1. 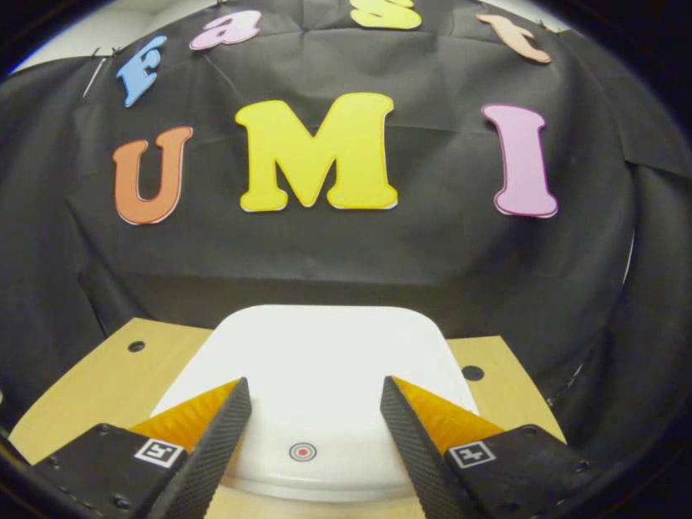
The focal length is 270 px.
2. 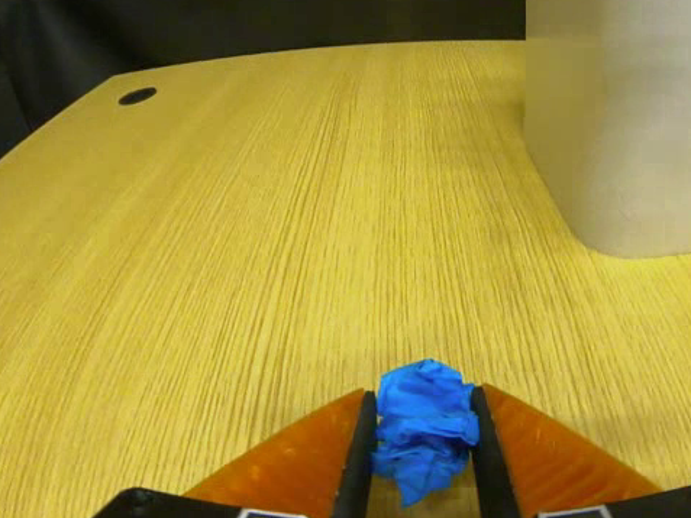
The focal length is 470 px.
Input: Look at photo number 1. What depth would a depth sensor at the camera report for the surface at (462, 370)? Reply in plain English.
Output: The camera is separated from the surface at (462, 370) by 52.1 cm.
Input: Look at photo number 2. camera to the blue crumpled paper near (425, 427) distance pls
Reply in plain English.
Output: Seen from the camera, the blue crumpled paper near (425, 427) lies at a depth of 12.7 cm.
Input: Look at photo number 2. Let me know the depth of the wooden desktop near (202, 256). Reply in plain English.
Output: The wooden desktop near (202, 256) appears at a camera distance of 25.6 cm.
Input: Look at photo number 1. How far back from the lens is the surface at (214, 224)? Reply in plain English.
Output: The surface at (214, 224) sits 58.9 cm from the camera.
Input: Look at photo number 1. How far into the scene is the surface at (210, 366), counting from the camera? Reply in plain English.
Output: The distance between the lens and the surface at (210, 366) is 17.8 cm.
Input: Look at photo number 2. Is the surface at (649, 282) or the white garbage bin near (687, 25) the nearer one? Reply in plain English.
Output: Looking at the surface at (649, 282) and the white garbage bin near (687, 25), the camera sits closer to the white garbage bin near (687, 25).
